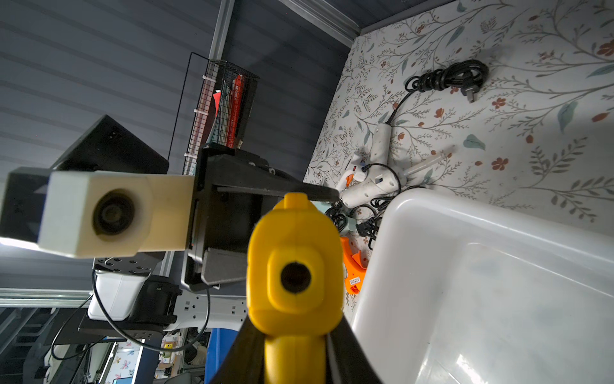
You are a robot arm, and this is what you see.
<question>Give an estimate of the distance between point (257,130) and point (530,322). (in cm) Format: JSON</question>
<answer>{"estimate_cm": 68.5}</answer>
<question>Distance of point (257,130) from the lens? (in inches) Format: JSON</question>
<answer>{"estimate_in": 27.9}</answer>
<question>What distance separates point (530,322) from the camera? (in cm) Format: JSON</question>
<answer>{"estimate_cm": 22.3}</answer>
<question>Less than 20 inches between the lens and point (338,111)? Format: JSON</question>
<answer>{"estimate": false}</answer>
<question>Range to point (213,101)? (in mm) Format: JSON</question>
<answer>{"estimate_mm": 621}</answer>
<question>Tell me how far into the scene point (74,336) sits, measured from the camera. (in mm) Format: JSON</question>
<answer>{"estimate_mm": 347}</answer>
